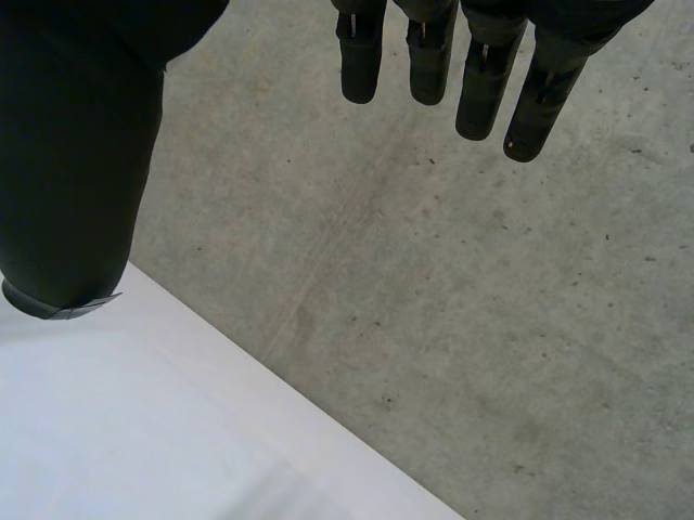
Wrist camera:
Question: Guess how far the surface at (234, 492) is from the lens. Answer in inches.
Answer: 16.4

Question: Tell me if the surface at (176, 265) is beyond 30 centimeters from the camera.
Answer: Yes

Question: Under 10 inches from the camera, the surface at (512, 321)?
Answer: No

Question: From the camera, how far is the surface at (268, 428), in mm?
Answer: 552

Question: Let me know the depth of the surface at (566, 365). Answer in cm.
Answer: 58.7

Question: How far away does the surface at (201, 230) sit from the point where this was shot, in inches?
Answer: 30.5

